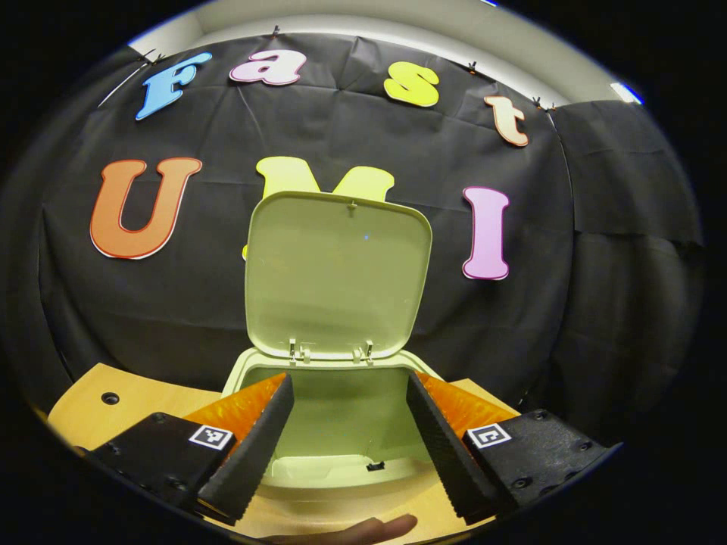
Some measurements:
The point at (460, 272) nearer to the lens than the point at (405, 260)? Nope.
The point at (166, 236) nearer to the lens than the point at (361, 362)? Nope.
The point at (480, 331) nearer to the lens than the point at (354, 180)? Nope.
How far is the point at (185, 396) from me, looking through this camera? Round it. 37 cm.
